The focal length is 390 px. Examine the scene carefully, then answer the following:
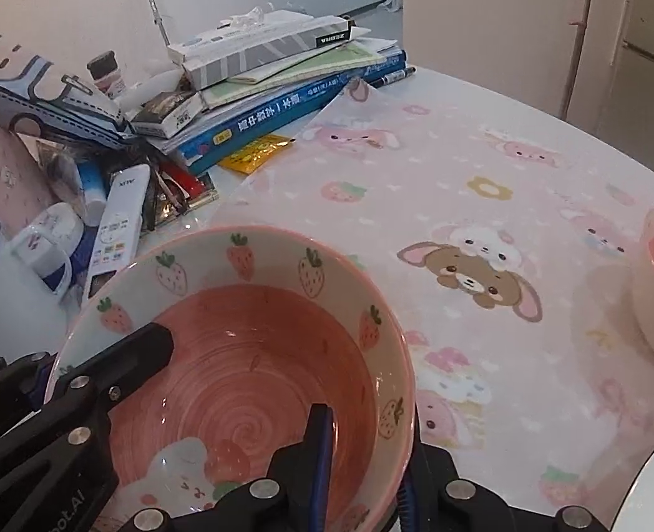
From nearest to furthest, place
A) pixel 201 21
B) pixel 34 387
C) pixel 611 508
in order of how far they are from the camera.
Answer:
pixel 34 387
pixel 611 508
pixel 201 21

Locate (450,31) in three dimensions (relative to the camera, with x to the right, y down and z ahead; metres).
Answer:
(0.508, -1.051, 1.395)

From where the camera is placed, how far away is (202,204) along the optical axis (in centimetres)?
30.2

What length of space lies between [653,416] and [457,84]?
1.311 ft

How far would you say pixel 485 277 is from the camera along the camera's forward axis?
22.9 centimetres

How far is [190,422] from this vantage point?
0.144 metres

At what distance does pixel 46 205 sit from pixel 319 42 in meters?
0.326

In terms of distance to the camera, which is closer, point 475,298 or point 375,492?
point 375,492

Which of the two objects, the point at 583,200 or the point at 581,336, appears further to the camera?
the point at 583,200

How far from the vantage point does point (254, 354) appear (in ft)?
0.505

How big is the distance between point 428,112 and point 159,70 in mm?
322

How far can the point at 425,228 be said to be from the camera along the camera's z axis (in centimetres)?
26.0

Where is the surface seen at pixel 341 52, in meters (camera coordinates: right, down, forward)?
(0.012, -0.240, 0.380)

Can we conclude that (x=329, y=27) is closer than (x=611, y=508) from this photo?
No

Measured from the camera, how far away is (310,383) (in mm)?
146

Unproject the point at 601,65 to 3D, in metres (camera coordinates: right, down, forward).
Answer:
(0.900, -0.731, 0.925)

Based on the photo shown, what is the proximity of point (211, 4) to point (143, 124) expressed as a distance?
7.408ft

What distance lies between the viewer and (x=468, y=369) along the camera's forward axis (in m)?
0.192

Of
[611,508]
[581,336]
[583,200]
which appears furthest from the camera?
[583,200]

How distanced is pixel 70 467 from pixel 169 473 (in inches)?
2.89

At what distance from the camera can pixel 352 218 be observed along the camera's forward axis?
27.2cm

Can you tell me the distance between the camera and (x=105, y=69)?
39.3 cm

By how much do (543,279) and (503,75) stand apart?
152.9 centimetres
